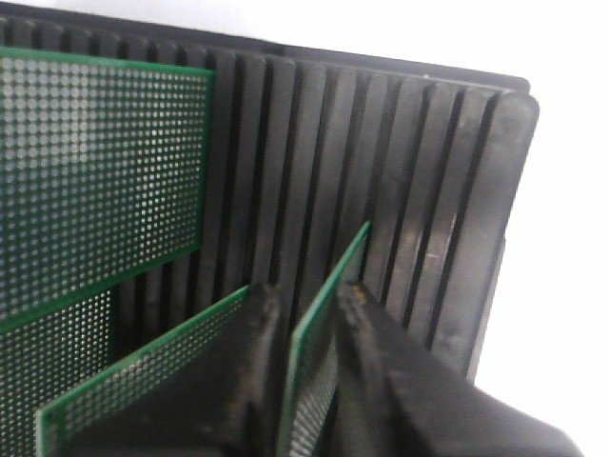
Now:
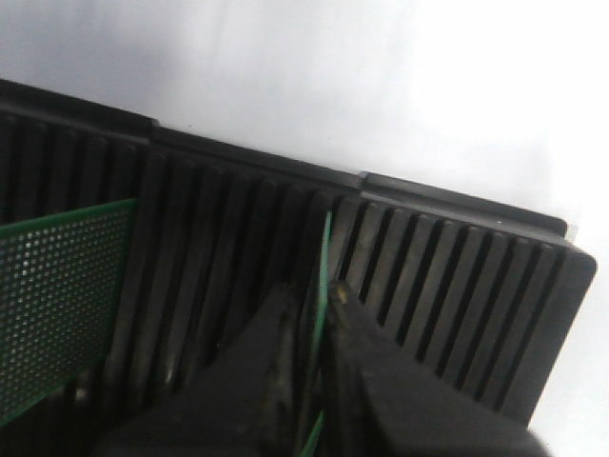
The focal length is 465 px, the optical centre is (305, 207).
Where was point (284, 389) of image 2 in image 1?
on the gripper
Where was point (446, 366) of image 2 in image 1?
[366, 246]
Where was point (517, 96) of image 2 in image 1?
out of view
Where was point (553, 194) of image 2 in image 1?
[508, 49]
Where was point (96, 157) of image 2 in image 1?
out of view
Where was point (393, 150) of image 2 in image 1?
[308, 19]
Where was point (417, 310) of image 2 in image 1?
[321, 182]
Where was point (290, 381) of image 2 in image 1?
on the gripper
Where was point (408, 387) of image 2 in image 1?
on the gripper
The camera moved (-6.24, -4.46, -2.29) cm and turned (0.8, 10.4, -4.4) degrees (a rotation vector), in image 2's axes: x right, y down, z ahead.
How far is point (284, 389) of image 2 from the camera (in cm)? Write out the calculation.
Match in image 1: it moves with the camera, so can't triangulate
Depth: about 7.3 cm
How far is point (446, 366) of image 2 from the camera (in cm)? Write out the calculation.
Match in image 1: (366, 246)
Lens distortion: small
With the camera's turn undone = (366, 246) rotated by (-0.8, -10.4, 4.4) degrees = (278, 254)
Shift in x = 278 - 446 = -168 px
Pixels from centre = 278 - 305 = -27 px
Depth = (focal length * move right - pixels from centre * move ahead) / shift = (465 * (-6.24) - (-27) * (-2.29)) / (-168) = (-2901.6 - 61.83) / (-168) = -2963.43 / (-168) = 17.6 cm
